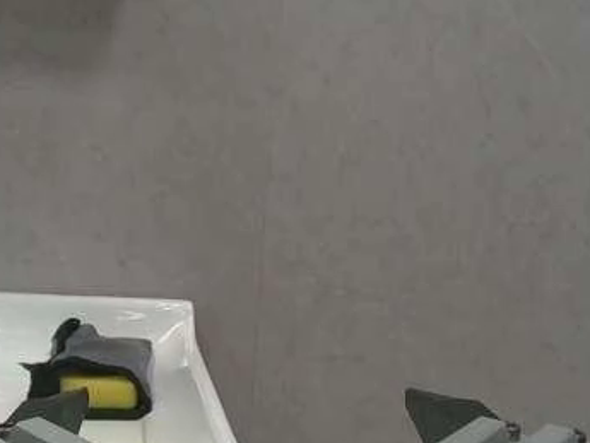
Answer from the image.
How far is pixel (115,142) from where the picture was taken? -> 71.6 cm
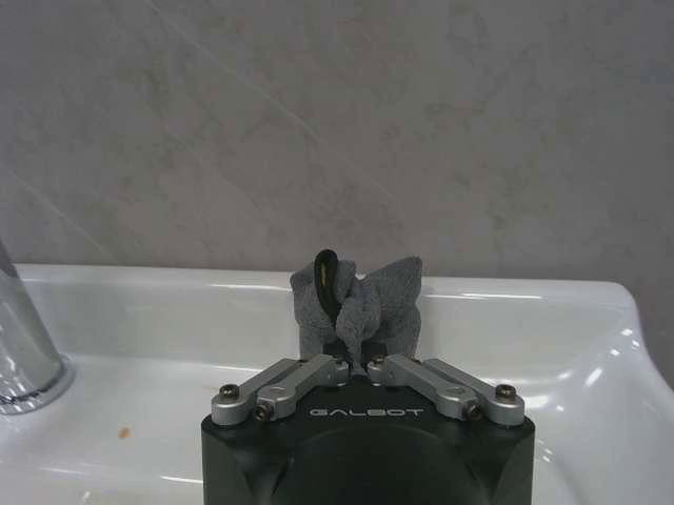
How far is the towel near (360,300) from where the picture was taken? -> 20.7 cm
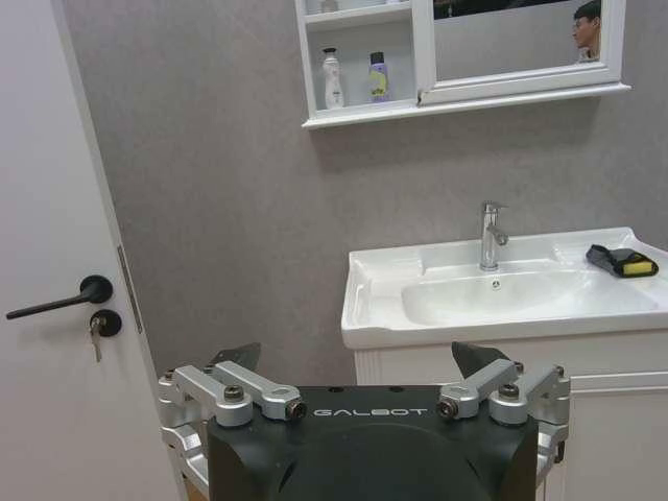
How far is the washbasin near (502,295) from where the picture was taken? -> 110.1 cm
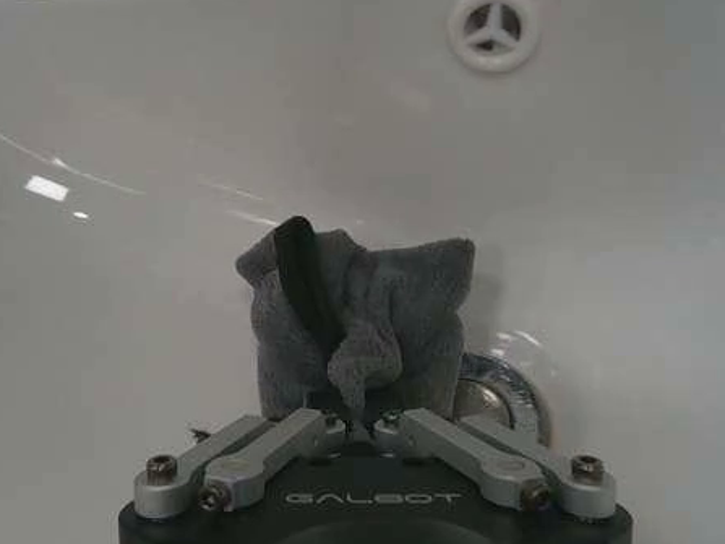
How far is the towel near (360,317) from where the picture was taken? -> 20.8 cm
